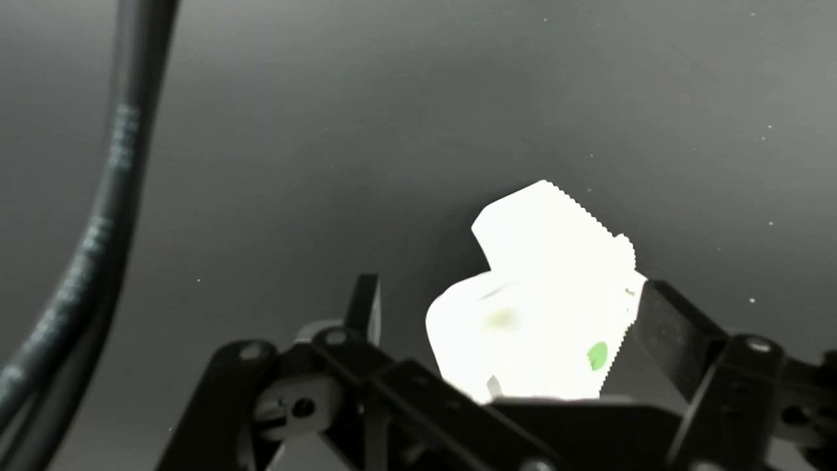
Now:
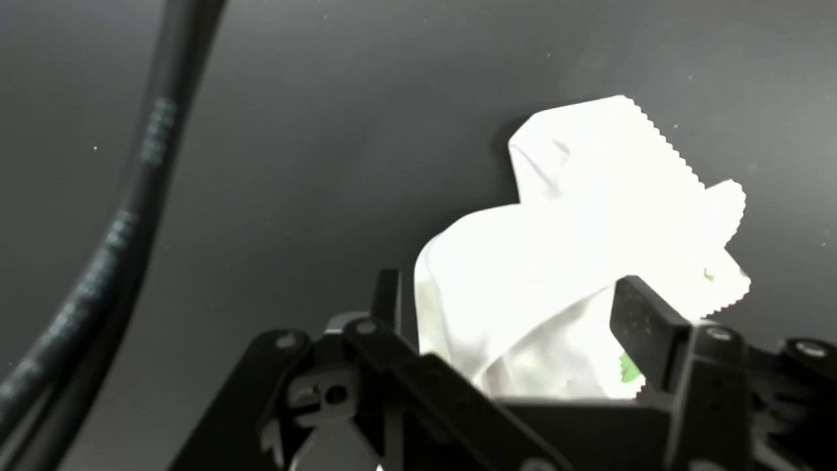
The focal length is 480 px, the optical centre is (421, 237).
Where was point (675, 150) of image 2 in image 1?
[587, 212]
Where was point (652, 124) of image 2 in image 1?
[569, 196]
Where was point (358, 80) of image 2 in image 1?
[361, 203]
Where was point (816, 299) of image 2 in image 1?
[724, 290]
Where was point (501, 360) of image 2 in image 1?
[492, 380]
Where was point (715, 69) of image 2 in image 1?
[609, 147]
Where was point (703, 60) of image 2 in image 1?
[598, 143]
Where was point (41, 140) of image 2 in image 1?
[160, 282]
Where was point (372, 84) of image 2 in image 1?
[371, 204]
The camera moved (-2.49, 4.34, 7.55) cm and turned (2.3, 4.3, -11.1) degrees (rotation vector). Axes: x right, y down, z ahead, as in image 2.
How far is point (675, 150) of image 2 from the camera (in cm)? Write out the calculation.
In image 1: (587, 212)
Lens distortion: small
Without the rotation = (587, 212) rotated by (-2.3, -4.3, 11.1) degrees = (548, 260)
Shift in x = 548 - 675 = -127 px
Pixels from centre = 548 - 421 = 127 px
Depth = (focal length * move right - pixels from centre * move ahead) / shift = (480 * (-2.49) - 127 * 7.55) / (-127) = (-1195.2 - 958.85) / (-127) = -2154.05 / (-127) = 17.0 cm
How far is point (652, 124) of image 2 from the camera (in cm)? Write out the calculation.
In image 1: (569, 196)
Lens distortion: small
Without the rotation = (569, 196) rotated by (-2.3, -4.3, 11.1) degrees = (534, 241)
Shift in x = 534 - 652 = -118 px
Pixels from centre = 534 - 421 = 113 px
Depth = (focal length * move right - pixels from centre * move ahead) / shift = (480 * (-2.49) - 113 * 7.55) / (-118) = (-1195.2 - 853.15) / (-118) = -2048.35 / (-118) = 17.4 cm
